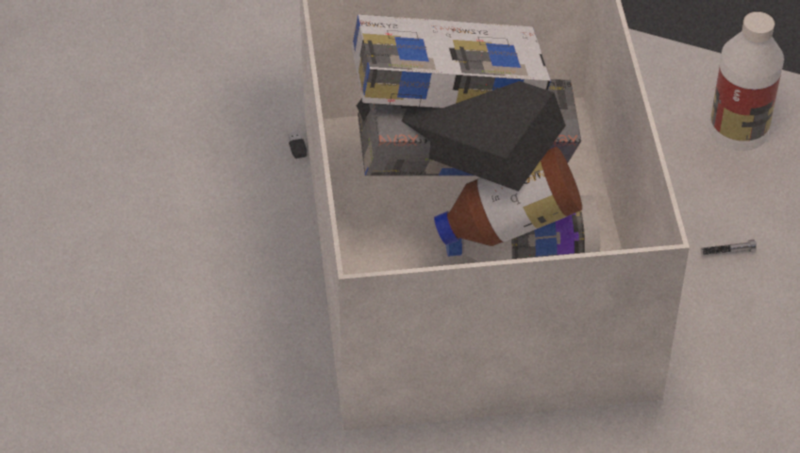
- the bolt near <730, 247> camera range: 1.99 meters
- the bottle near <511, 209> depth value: 1.87 meters
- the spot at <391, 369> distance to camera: 1.80 meters
